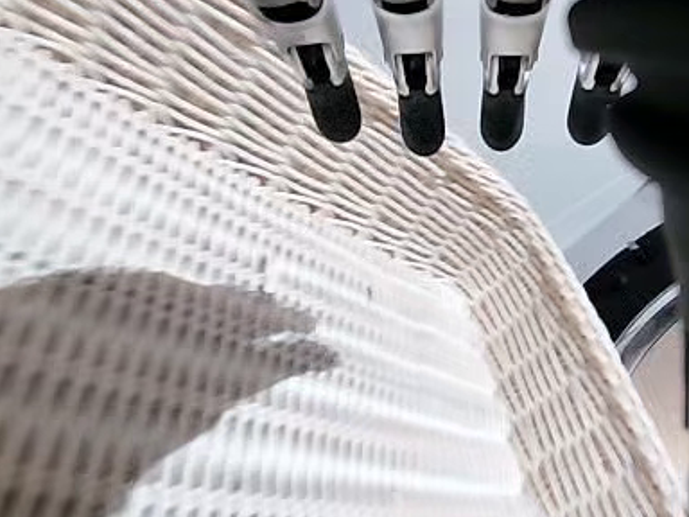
Which is further into the scene, pixel x=594, y=440 or pixel x=496, y=286?
pixel x=496, y=286

is pixel x=350, y=503 more distant from the lens than pixel x=361, y=297
Return a boolean.
false

So how far away from us is pixel x=182, y=162 in this picture?
0.213 metres

